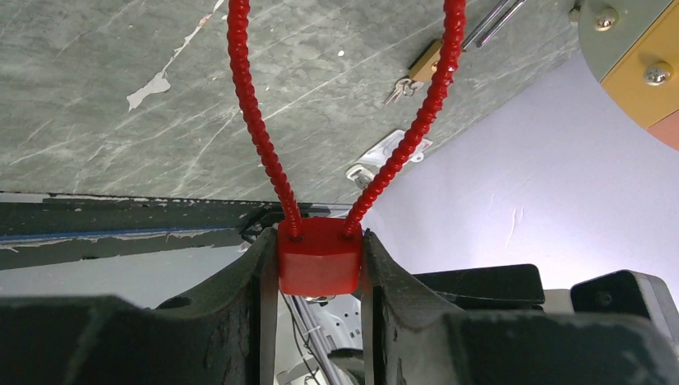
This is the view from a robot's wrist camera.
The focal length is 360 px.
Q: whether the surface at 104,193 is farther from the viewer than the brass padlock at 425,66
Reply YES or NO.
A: NO.
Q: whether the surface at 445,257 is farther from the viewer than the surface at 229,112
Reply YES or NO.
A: YES.
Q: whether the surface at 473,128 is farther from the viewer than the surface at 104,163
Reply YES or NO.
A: YES.
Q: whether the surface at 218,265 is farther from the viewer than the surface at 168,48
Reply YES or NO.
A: YES.
